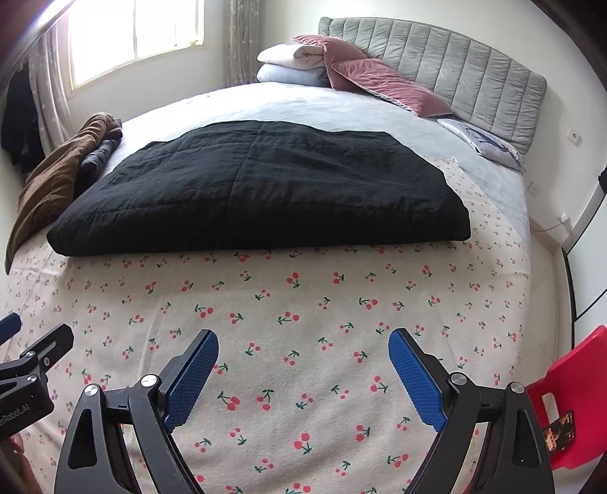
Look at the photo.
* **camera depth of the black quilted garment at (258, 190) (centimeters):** 24
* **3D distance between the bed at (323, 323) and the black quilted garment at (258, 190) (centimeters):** 15
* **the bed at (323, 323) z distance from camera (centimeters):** 20
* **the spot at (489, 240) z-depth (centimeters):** 30
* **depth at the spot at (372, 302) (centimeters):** 22
